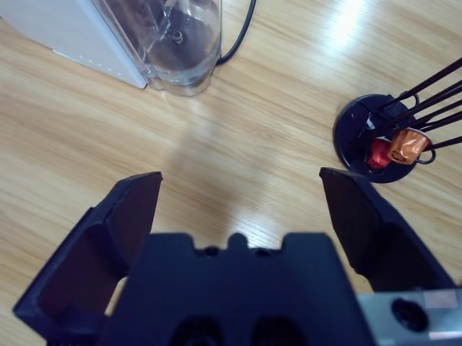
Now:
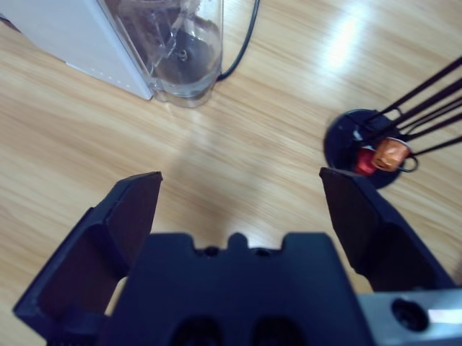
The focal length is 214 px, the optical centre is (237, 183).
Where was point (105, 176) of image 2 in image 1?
[100, 172]
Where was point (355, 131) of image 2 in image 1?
[368, 119]
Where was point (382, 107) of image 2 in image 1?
[397, 92]
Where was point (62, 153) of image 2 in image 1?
[53, 150]
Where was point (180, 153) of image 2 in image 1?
[178, 147]
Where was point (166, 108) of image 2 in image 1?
[162, 97]
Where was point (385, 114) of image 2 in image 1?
[401, 101]
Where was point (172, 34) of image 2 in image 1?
[166, 13]
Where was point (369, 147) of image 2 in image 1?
[384, 137]
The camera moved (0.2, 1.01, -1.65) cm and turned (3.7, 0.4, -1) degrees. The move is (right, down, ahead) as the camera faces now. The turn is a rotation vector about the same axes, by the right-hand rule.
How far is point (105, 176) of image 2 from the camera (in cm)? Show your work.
Same point in image 1: (100, 172)
Lens distortion: small
With the camera's turn undone = (100, 172) rotated by (-3.7, -0.4, 1) degrees = (98, 183)
Parallax in x = 98 - 105 = -7 px, too small to triangulate
Depth by eye ≈ 26.3 cm
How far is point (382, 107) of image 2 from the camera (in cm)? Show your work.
Same point in image 1: (397, 92)
Lens distortion: small
With the camera's turn undone = (397, 92) rotated by (-3.7, -0.4, 1) degrees = (392, 111)
Parallax in x = 392 - 382 = 10 px
Pixels from centre = 392 - 237 = 155 px
Depth = (focal length · move right - pixels from centre · move ahead) / parallax = (214 · 0.2 - 155 · (-1.65)) / 10 = (42.8 - (-255.75)) / 10 = 298.55 / 10 = 29.9 cm
